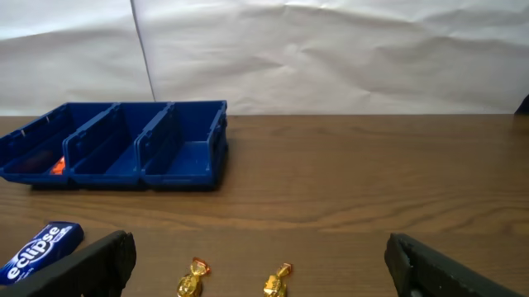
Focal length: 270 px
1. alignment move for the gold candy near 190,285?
Left 2.8 inches; down 6.2 inches
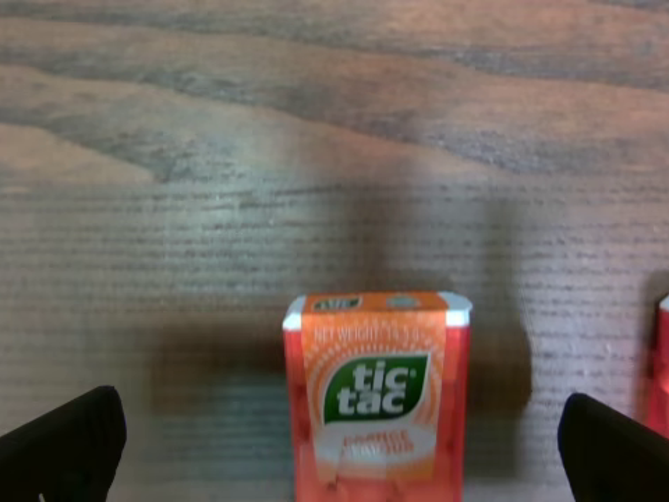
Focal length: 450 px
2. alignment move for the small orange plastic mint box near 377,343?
Right 0.3 inches; up 0.7 inches
